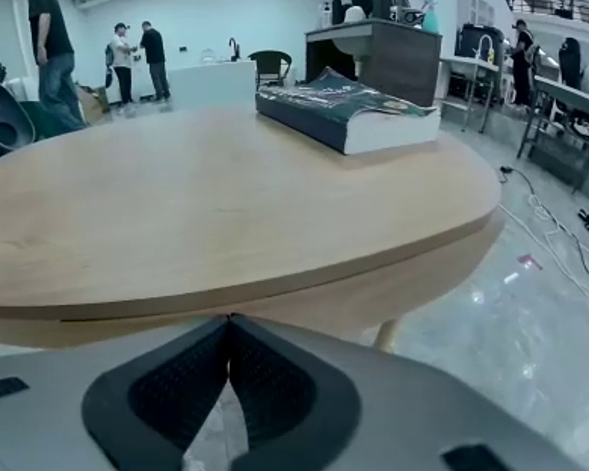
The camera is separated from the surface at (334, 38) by 40.9 in.
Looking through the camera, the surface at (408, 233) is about 5.7 in away.
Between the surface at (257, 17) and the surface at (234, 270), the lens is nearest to the surface at (234, 270).
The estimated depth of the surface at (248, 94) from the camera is 66.0 in.
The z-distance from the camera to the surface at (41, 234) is 4.1 in.
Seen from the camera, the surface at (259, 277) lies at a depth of 4.4 in.
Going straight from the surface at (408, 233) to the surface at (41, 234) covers 10.2 in.
